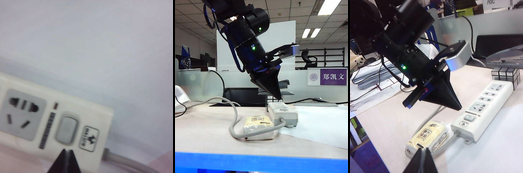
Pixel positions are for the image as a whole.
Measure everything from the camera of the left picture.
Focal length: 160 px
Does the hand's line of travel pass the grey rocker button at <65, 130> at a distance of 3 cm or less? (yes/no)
yes

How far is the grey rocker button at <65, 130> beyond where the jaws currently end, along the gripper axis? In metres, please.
about 0.033 m

